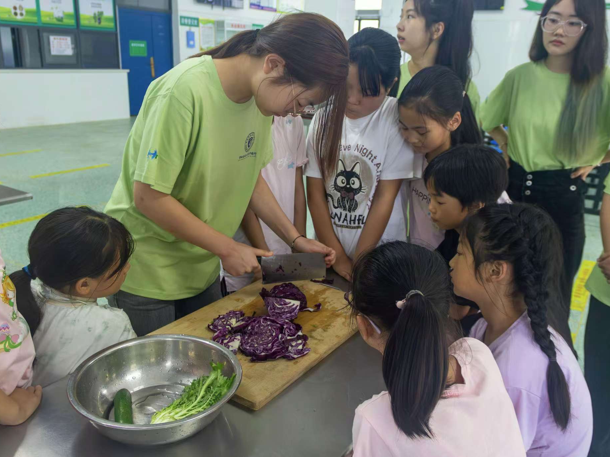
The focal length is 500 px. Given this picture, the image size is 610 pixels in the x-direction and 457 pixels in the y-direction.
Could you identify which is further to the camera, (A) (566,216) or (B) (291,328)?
(A) (566,216)

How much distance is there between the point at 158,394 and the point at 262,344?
26cm

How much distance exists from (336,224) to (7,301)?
46.6 inches

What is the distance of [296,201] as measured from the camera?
2.03 m

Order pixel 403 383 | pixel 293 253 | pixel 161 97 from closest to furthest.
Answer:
pixel 403 383, pixel 161 97, pixel 293 253

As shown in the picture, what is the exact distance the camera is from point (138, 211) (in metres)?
1.43

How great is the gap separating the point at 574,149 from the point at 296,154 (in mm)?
1167

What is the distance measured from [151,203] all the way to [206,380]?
48cm

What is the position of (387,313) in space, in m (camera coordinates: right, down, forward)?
(0.15, 0.16, 0.93)

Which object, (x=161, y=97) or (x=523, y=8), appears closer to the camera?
(x=161, y=97)

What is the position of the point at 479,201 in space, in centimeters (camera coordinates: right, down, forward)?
(57, -9, 162)

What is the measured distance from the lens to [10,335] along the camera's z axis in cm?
103

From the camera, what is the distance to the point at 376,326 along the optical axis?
0.98 metres

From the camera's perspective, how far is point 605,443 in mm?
1713

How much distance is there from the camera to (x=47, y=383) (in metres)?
1.25

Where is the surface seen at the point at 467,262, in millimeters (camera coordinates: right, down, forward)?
(413, 87, 1262)

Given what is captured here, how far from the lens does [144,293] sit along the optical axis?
4.89 ft

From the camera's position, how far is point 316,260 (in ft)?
5.26

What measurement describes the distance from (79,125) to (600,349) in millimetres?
8619

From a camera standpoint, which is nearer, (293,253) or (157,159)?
(157,159)

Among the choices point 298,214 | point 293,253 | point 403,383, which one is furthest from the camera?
point 298,214

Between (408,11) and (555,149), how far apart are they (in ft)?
2.80

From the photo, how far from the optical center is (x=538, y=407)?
1069 millimetres
